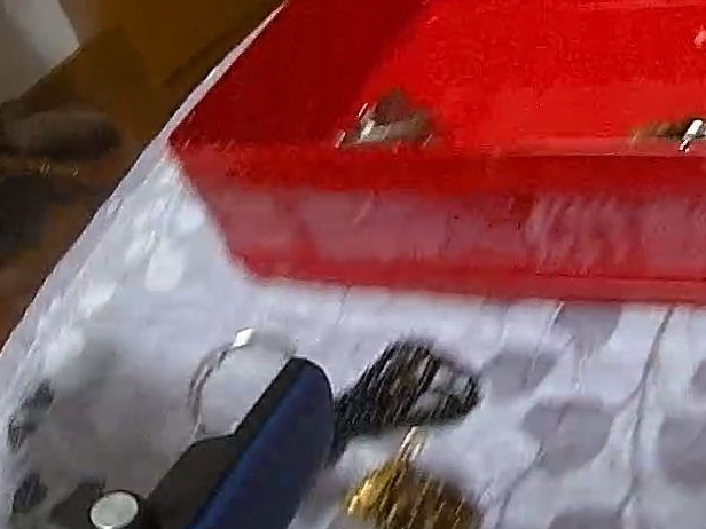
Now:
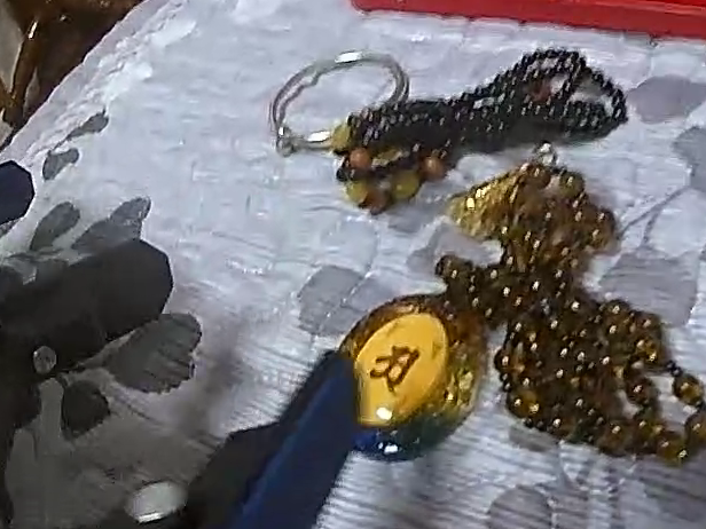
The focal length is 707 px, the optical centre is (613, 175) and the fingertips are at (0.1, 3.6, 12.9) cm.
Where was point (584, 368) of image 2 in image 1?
out of view
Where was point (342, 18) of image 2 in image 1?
[239, 286]
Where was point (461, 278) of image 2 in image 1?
out of view
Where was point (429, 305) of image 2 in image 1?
out of view
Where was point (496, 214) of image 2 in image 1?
[376, 511]
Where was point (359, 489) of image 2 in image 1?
out of view
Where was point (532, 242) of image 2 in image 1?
out of view
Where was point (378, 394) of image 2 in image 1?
out of view
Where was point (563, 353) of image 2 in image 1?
out of view
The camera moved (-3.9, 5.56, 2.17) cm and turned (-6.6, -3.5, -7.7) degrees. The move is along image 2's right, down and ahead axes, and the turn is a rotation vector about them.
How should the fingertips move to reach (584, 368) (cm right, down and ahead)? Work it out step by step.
In image 1: out of view, so can't triangulate
Depth by eye ≈ 13.9 cm
Right of the camera = (x − centre x) × depth ÷ focal length = (584 − 613) × 13.9 ÷ 707 = -0.6 cm
Down from the camera = (y − centre y) × depth ÷ focal length = (368 − 175) × 13.9 ÷ 707 = 3.8 cm
Offset = (right, down, depth) − fingertips = (-0.6, 3.8, 13.9) − (0.1, 3.6, 12.9) = (-0.7, 0.2, 1.0) cm
Between the fingers? maybe
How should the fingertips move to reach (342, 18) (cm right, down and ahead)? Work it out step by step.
In image 1: (239, 286)
Lens distortion: too large to triangulate
Depth by eye ≈ 24.9 cm
Right of the camera ≈ -10.3 cm
Down from the camera ≈ -5.9 cm
Offset = (right, down, depth) − fingertips = (-10.3, -5.9, 24.9) − (0.1, 3.6, 12.9) = (-10.4, -9.5, 12.0) cm
Between the fingers? no
